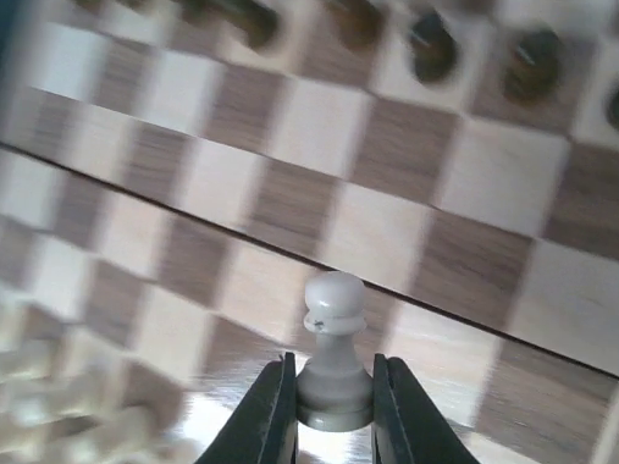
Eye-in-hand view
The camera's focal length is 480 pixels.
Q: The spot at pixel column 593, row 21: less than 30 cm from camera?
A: Yes.
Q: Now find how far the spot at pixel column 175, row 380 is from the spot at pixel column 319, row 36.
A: 0.134 m or so.
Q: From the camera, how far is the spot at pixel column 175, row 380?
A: The depth is 0.177 m.
